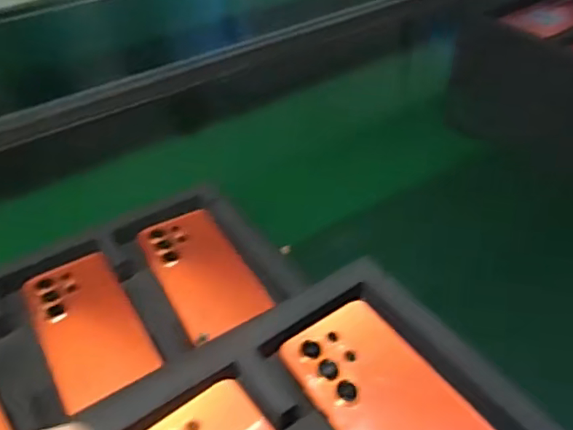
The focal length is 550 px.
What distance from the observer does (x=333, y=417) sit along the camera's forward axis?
359 mm

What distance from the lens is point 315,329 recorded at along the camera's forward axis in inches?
15.99

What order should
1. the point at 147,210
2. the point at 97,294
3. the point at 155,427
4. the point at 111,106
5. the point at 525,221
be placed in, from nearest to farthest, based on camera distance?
the point at 155,427, the point at 97,294, the point at 147,210, the point at 525,221, the point at 111,106

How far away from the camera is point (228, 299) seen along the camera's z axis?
508mm

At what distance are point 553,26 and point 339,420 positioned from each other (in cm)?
60.1

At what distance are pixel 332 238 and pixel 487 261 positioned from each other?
1.336ft

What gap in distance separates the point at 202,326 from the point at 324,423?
164 millimetres

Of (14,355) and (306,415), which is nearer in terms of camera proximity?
(306,415)

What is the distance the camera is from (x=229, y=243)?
0.571 metres

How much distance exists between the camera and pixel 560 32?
0.685m

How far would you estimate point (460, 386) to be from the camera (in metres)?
0.367

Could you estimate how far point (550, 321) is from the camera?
822 millimetres

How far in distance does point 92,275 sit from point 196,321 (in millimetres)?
124

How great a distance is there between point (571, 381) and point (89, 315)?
682mm

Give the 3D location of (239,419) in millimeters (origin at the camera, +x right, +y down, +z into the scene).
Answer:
(-31, 132, 354)

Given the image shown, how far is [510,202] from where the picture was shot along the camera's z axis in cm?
86.6

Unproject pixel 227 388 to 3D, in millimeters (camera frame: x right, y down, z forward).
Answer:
(-39, 116, 368)

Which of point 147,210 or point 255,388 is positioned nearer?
point 255,388

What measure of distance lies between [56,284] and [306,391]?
0.287 metres

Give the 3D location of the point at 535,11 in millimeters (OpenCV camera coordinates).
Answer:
(344, -282, 749)

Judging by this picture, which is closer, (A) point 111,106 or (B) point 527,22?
(B) point 527,22

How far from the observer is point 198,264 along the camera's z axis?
0.545 metres

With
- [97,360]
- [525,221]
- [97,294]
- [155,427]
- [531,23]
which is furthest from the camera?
[525,221]
